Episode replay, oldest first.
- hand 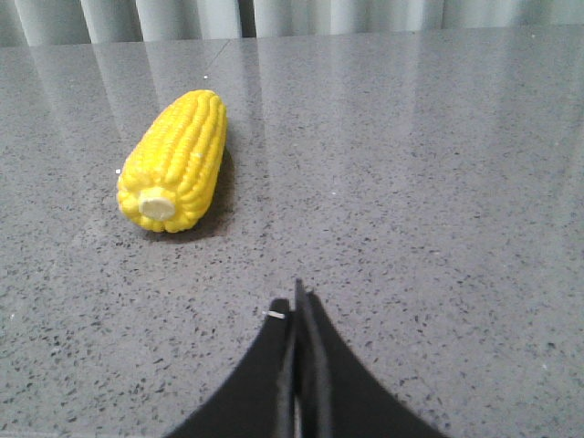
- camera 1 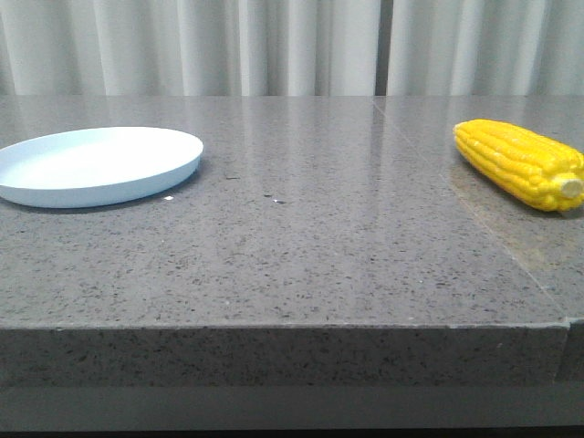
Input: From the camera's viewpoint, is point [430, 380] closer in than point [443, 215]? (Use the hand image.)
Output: Yes
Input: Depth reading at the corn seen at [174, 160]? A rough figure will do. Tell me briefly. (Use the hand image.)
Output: Somewhere near 236 millimetres.
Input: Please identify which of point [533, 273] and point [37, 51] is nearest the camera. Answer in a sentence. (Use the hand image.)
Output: Point [533, 273] sits closer.
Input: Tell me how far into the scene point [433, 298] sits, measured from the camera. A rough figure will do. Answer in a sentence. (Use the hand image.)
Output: I'd say 203 millimetres.
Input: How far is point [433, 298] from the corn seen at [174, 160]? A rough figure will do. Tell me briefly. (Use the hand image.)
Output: ~144 millimetres
